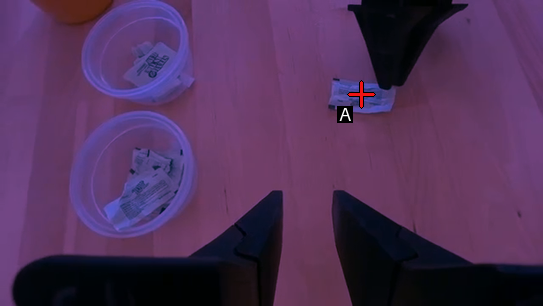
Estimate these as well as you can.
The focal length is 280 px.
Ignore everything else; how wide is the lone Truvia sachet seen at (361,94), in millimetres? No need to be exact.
Probably around 30 mm.

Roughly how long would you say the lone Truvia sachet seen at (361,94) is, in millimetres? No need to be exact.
Around 62 mm, longest side.

